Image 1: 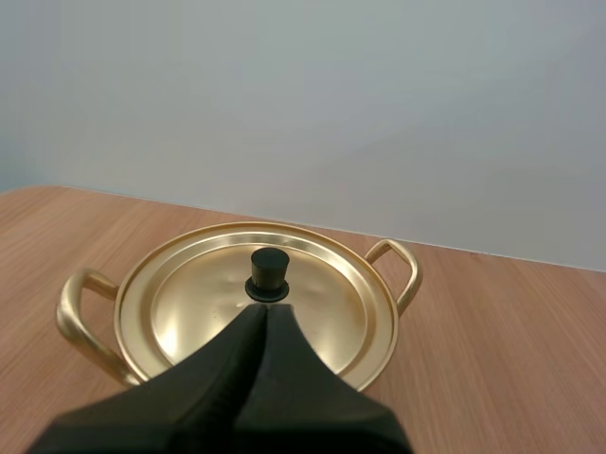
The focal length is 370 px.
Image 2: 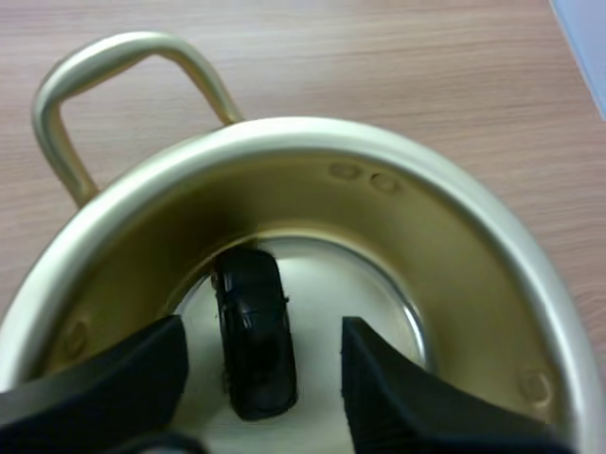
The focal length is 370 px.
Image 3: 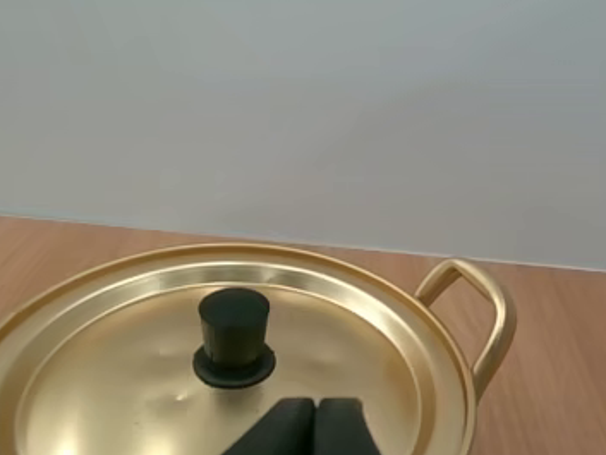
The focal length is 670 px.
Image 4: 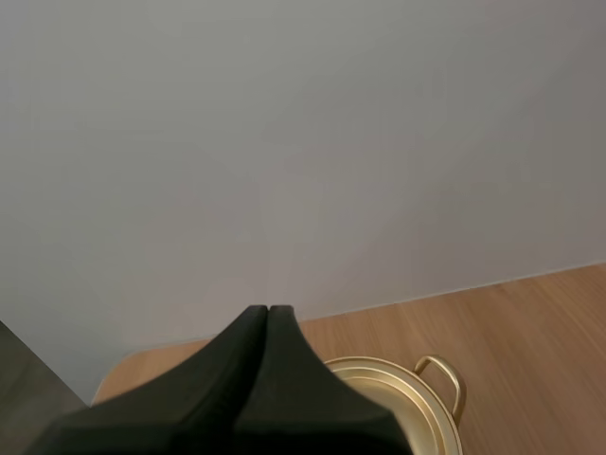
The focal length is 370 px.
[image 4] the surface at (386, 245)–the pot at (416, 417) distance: 19.6 centimeters.
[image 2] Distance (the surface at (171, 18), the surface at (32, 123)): 9.4 centimeters.
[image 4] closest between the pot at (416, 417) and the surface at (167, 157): The pot at (416, 417).
